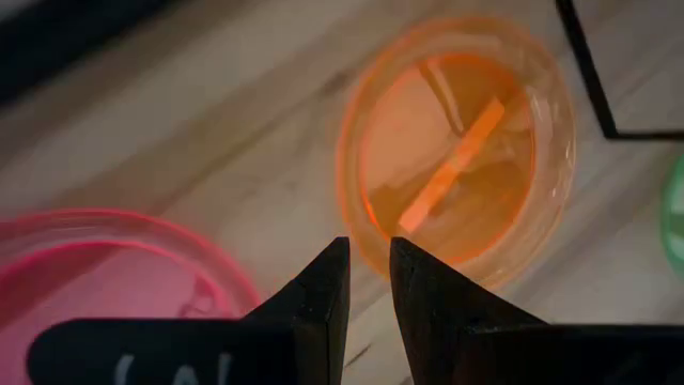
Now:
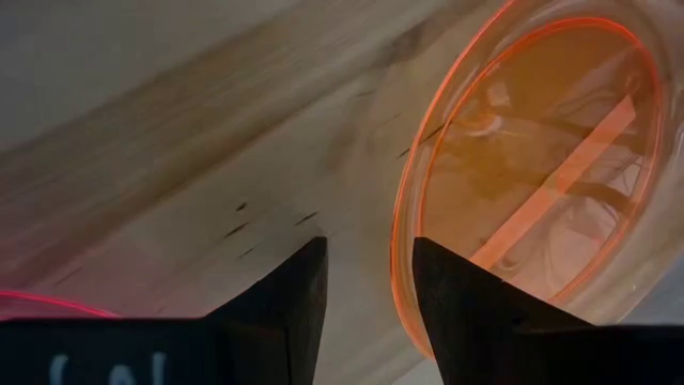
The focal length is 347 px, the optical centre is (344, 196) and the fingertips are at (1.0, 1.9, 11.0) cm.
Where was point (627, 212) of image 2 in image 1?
[516, 185]
